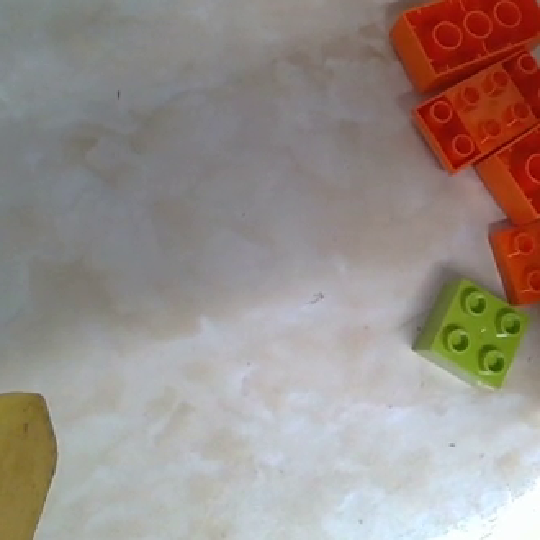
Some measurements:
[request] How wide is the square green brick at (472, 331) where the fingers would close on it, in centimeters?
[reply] Approximately 3.5 cm.
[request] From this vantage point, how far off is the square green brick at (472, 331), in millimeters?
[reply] 244 mm from the camera.
